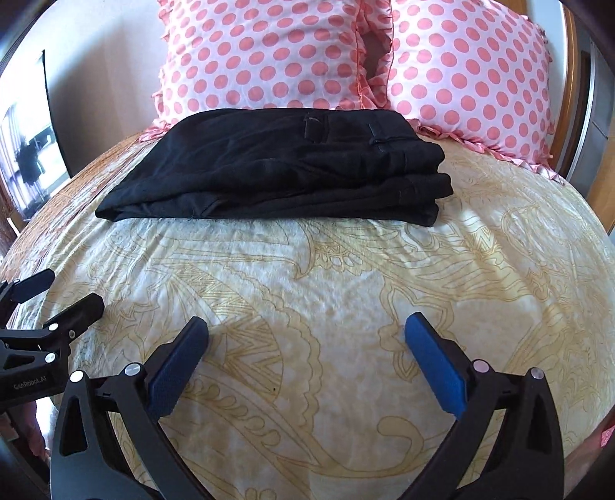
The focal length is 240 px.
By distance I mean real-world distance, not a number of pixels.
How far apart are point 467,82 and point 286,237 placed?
39.8 cm

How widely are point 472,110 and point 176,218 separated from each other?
45.4 cm

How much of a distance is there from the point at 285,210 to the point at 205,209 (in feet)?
0.183

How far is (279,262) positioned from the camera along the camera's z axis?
0.471 feet

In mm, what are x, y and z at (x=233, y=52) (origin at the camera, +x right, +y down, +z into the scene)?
(-131, -355, 299)

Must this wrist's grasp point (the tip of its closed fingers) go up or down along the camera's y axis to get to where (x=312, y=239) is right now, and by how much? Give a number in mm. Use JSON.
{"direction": "up", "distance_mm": 44}

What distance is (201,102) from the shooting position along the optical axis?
13.93 inches

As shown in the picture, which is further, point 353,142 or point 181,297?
point 353,142

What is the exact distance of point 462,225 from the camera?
16.8 centimetres

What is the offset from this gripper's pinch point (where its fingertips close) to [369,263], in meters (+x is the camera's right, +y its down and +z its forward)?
(0.037, -0.029, 0.013)

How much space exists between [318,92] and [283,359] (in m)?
0.393

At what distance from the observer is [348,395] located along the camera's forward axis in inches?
3.50

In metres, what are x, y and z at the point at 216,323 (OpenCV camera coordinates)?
(-0.048, 0.038, 0.115)

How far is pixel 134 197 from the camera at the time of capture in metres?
0.162

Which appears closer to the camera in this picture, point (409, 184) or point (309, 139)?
point (409, 184)

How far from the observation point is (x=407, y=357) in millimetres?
100

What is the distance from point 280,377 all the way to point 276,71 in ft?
1.388

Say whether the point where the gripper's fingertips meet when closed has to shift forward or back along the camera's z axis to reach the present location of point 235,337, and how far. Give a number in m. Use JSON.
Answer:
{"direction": "back", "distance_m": 0.019}

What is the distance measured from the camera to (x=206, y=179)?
0.493 feet

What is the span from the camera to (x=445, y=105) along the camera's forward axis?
29.3 cm

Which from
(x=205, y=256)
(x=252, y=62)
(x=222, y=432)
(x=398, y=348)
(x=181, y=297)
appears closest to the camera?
(x=222, y=432)

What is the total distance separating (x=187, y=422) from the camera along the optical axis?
7.6cm

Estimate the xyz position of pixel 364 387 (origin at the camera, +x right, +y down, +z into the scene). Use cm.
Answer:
(2.6, 6.1, 9.1)

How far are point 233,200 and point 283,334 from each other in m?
0.092

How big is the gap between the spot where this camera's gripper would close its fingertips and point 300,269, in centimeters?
2.8

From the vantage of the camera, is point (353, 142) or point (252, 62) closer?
point (353, 142)

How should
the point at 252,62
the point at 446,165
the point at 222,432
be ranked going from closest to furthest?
the point at 222,432 < the point at 446,165 < the point at 252,62
